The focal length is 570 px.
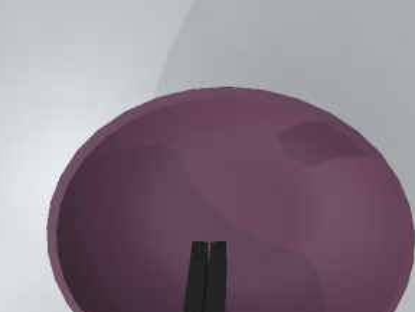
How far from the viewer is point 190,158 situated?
0.189 m

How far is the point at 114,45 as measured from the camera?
6.95 inches

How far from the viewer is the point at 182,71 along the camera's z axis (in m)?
0.179

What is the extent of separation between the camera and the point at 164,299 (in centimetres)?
21.1

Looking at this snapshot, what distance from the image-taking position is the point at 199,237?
0.204 metres
